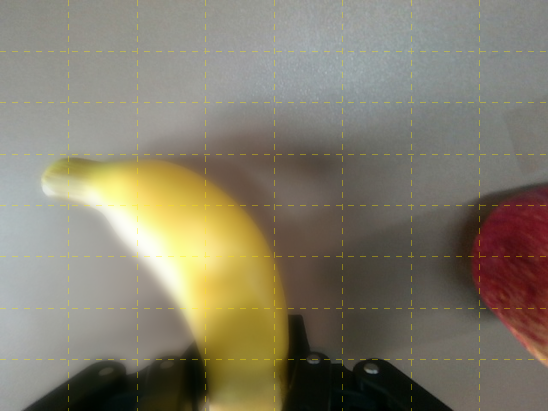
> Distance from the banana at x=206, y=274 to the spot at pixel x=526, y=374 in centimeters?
about 17.0 cm
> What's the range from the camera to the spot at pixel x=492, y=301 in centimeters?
about 13.1 cm
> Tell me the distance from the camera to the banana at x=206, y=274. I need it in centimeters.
about 11.2 cm
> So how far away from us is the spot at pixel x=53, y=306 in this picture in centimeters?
about 17.5 cm
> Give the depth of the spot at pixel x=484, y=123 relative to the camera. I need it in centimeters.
about 13.7 cm
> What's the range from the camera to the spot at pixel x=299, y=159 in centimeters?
about 14.6 cm
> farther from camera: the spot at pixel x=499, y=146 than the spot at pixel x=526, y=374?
no
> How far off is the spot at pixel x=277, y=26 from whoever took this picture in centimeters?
about 13.3 cm
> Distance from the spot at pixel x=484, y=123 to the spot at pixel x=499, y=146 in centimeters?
about 1.2 cm
